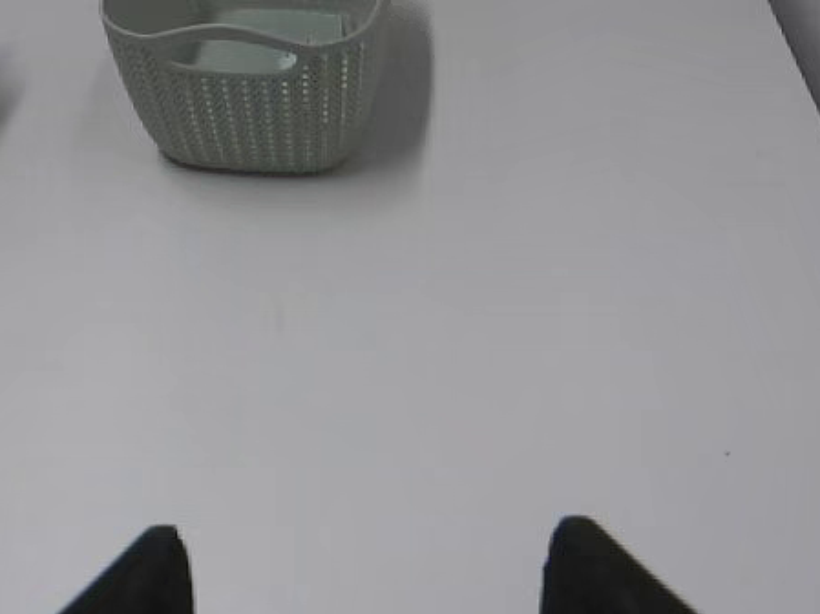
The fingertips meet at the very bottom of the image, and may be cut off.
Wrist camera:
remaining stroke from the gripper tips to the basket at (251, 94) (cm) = 39.1
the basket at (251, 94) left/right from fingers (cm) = left: 5.5
